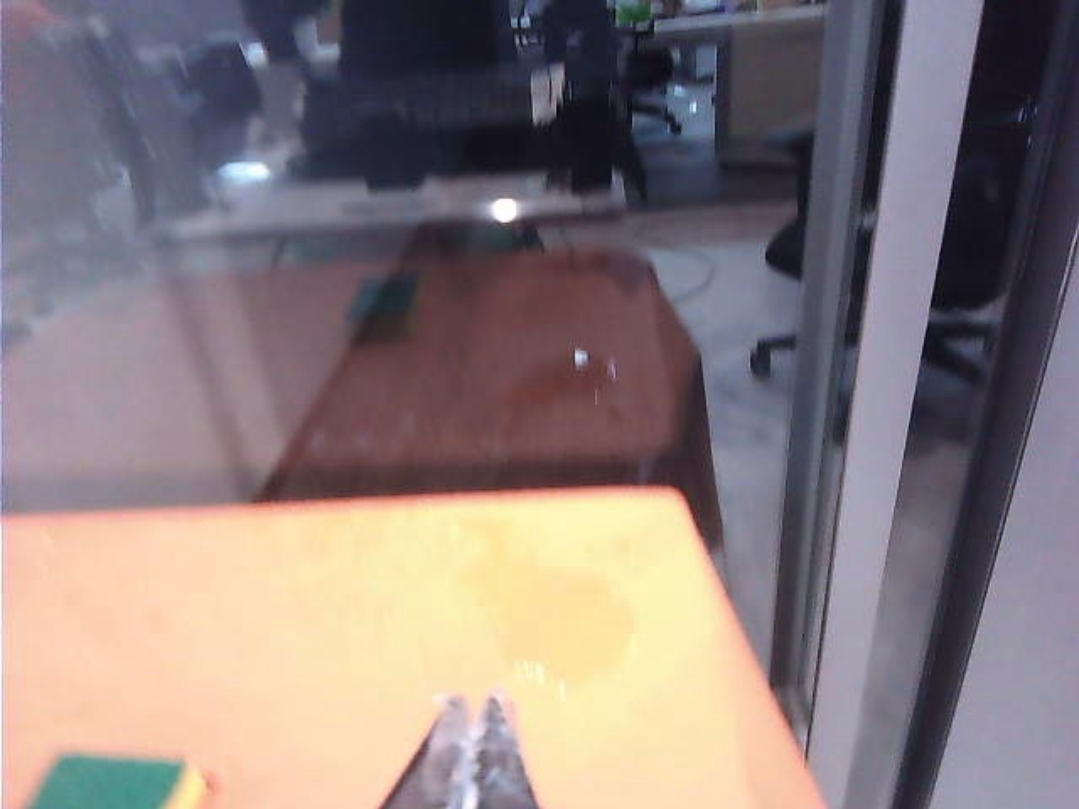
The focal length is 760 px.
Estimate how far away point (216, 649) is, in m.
0.45
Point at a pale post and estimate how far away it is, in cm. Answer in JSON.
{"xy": [860, 423], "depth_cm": 47.2}
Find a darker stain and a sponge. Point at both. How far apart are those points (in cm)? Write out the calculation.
Darker stain: at (565, 616), depth ≈ 45.4 cm
Sponge: at (112, 784), depth ≈ 35.1 cm
Difference across the image ≈ 21.5 cm
Depth difference = 45.4 - 35.1 = 10.3 cm
Distance = √(difference across the image² + depth difference²) = √(21.5² + 10.3²) = 23.8 cm
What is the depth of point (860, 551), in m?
0.52
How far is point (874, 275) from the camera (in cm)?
42.5
